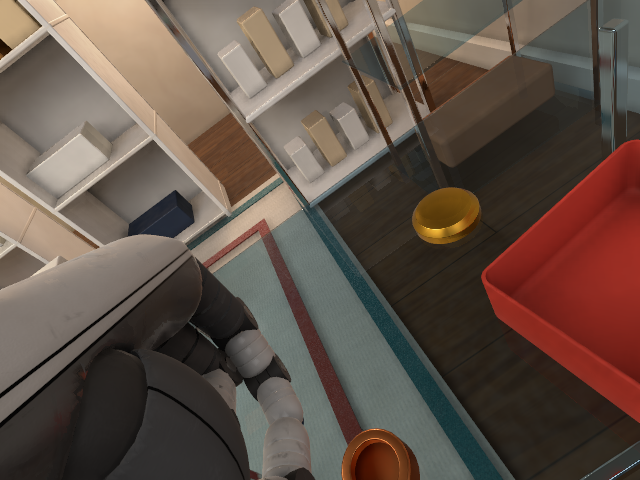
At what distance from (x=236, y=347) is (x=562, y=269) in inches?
10.17

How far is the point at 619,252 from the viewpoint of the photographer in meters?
0.293

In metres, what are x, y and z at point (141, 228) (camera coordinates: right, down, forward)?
(-0.954, -0.061, 2.072)

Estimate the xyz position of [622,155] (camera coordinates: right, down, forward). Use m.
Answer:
(0.229, -0.064, 0.293)

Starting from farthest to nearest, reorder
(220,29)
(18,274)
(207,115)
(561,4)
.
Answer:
1. (207,115)
2. (18,274)
3. (220,29)
4. (561,4)

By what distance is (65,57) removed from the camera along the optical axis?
176.5cm

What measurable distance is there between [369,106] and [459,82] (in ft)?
2.289

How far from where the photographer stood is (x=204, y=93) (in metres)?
3.055

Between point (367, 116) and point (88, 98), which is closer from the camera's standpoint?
point (367, 116)

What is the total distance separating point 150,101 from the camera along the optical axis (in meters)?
2.956

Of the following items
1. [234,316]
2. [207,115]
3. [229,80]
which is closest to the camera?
[234,316]

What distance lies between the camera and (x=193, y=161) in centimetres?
206.2

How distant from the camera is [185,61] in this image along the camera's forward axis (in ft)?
9.487

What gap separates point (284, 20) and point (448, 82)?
2.929 feet

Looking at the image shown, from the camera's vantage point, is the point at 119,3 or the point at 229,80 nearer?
the point at 229,80

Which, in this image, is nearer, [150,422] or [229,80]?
[150,422]

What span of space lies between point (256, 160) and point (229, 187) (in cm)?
23.8

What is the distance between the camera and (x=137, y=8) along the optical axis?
8.616ft

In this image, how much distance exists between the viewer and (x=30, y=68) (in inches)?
68.65

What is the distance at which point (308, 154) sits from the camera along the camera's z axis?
5.674ft

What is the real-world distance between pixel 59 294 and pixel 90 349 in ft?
0.052

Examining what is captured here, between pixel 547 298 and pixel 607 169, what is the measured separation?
107mm

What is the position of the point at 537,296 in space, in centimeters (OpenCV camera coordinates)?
(17.0, 4.4, 30.3)
